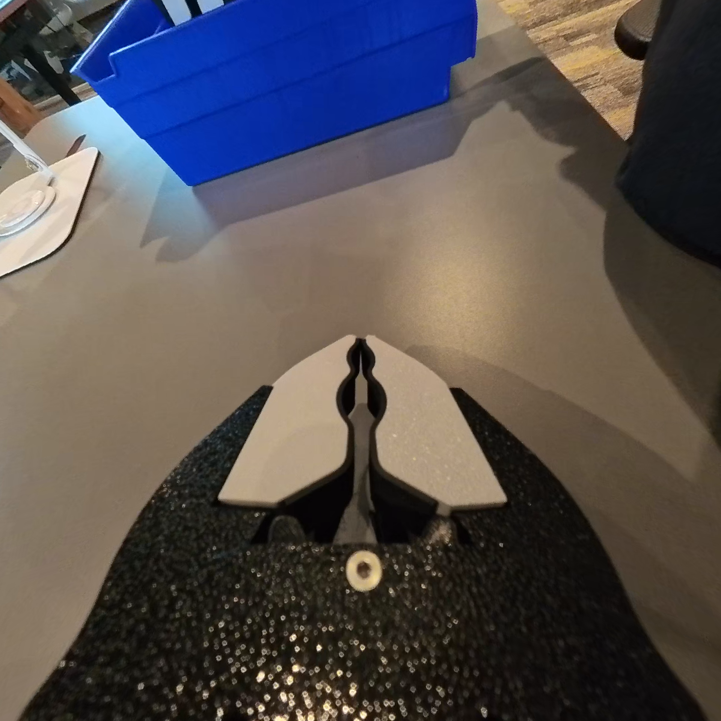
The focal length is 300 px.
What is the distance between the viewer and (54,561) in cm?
16.7

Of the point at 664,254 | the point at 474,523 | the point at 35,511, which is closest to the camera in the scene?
the point at 474,523

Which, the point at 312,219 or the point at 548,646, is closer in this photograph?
the point at 548,646

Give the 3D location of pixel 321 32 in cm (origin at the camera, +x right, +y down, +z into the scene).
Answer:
(-2.7, -23.2, 21.3)

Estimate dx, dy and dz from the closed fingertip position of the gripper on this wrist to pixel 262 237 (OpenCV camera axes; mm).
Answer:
(-81, -92, 106)

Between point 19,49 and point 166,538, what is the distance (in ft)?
10.228

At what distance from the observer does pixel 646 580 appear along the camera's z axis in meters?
0.108

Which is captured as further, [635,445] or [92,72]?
[92,72]

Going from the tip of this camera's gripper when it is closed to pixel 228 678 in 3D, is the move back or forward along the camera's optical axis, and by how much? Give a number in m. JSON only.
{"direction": "back", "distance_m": 0.105}

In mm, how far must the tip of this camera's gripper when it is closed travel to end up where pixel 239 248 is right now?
170

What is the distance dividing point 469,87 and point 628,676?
1.218 feet

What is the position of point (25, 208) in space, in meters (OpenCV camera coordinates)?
(-0.411, -0.186, 0.371)

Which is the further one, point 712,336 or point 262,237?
point 262,237

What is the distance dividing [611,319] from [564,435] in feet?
0.218

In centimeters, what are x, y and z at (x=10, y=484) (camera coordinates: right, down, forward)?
(-23.1, 8.1, 19.9)

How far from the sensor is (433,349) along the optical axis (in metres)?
0.168

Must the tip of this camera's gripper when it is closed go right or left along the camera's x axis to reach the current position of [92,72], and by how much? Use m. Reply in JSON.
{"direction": "left", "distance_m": 0.207}

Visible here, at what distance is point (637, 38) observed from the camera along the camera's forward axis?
269 mm

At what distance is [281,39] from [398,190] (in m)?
0.130

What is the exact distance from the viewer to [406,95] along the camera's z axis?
25.7 cm

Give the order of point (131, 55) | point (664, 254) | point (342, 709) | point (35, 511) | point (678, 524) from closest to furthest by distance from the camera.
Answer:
point (342, 709) → point (678, 524) → point (664, 254) → point (35, 511) → point (131, 55)

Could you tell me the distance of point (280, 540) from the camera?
0.057 m

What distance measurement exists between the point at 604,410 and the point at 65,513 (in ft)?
0.969

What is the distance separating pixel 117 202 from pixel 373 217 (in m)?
0.315

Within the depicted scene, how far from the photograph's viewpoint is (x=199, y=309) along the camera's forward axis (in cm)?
23.0

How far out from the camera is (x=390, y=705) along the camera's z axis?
3.8 cm

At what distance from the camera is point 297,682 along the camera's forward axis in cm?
3.9
